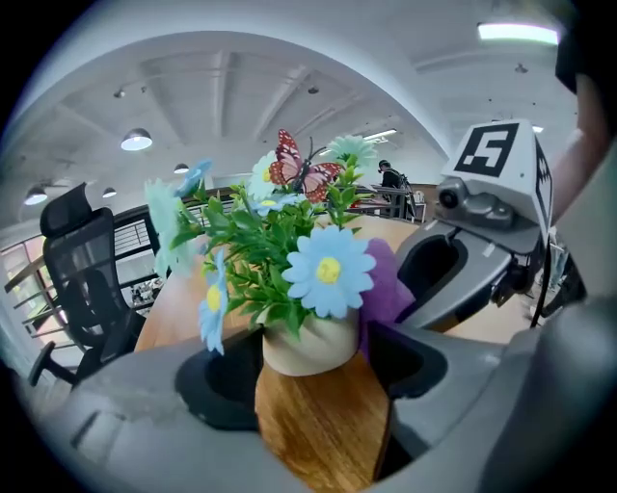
Given the surface at x=391, y=304 and the surface at x=436, y=220, the farther one from the lens is the surface at x=436, y=220.
Along the camera's viewing axis, the surface at x=189, y=292 is 8.9 in out.
Of the two, the surface at x=425, y=243 and the surface at x=401, y=327, the one nearest the camera is the surface at x=401, y=327.
In this image, the depth of the surface at x=313, y=347 is roughly 3.8 in.
The z-distance from the camera to the surface at x=408, y=271 is 4.9 in.
